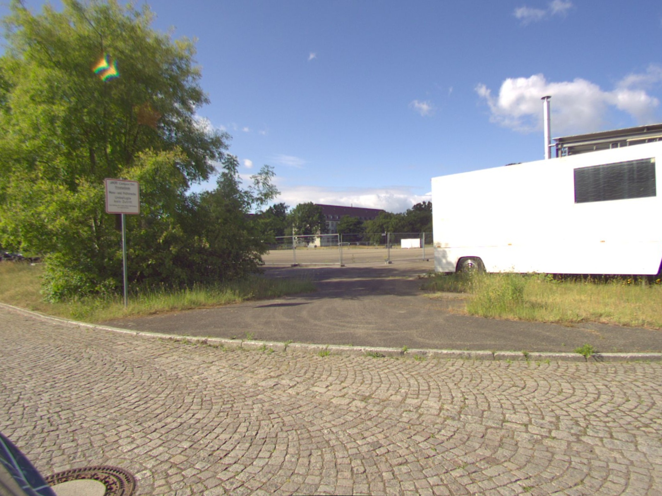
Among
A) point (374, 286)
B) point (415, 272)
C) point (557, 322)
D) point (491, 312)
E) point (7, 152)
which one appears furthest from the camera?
point (415, 272)

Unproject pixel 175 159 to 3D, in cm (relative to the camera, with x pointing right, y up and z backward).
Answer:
(-392, 217, -1042)

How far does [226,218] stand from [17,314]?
6.37m

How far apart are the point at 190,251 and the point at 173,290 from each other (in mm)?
1366

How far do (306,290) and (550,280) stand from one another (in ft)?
23.4

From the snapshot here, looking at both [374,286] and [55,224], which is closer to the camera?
[55,224]

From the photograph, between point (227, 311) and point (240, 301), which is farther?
point (240, 301)

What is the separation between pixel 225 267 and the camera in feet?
42.0

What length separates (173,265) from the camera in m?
12.2

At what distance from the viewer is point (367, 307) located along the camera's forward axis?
9.55 metres

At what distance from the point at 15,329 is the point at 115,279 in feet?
9.39

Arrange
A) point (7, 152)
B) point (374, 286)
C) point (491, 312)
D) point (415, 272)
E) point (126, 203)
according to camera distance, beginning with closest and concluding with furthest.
1. point (491, 312)
2. point (126, 203)
3. point (7, 152)
4. point (374, 286)
5. point (415, 272)

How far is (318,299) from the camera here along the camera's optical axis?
36.9 ft

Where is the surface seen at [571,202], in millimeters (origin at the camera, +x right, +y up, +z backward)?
(6788, 1257, -11576)

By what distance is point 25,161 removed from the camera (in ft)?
36.2

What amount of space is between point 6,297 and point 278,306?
945cm

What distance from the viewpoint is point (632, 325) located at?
6595 mm

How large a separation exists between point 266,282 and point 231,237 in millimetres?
2031

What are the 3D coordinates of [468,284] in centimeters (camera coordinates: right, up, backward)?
(396, -104, -1187)

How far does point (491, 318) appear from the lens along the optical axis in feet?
25.2

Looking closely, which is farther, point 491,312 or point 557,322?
point 491,312

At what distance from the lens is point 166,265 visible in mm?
10806

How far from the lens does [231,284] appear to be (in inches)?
478
